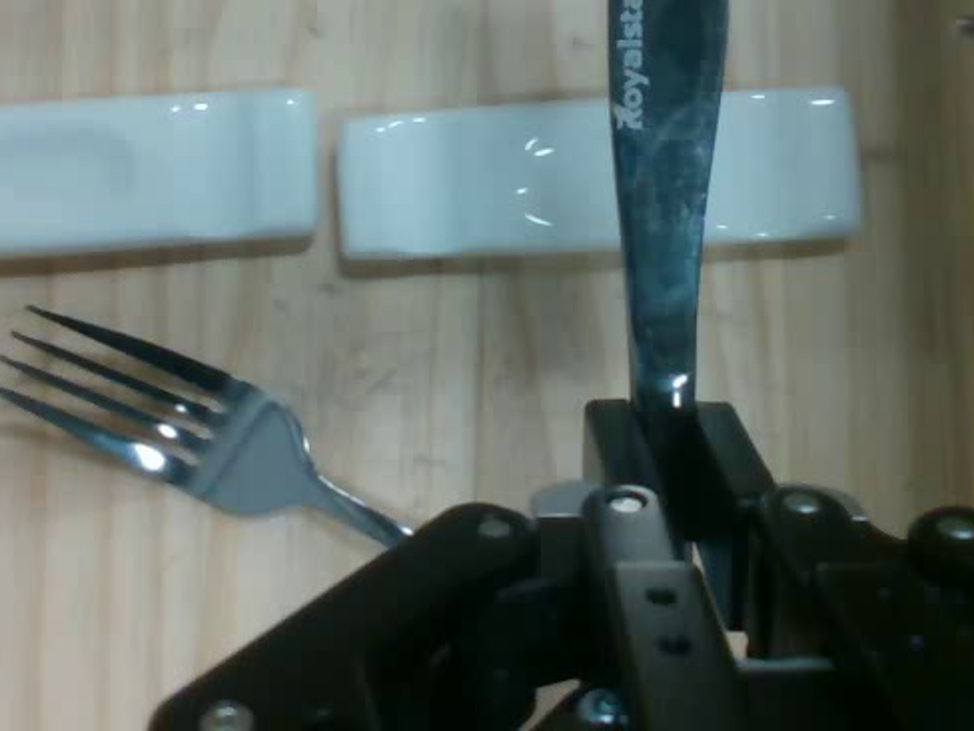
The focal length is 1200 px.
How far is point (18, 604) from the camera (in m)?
0.28
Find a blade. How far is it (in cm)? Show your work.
Pixel: (663, 72)
Edge pixels: (611, 113), (717, 113)
Size in pixels = 717 - 611 = 106 px
Real size ≈ 1.5 cm
Distance from the camera = focal length × real size / size in pixels = 1200 × 1.5 / 106 = 17.0 cm
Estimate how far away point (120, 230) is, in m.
0.28
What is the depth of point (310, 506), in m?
0.27
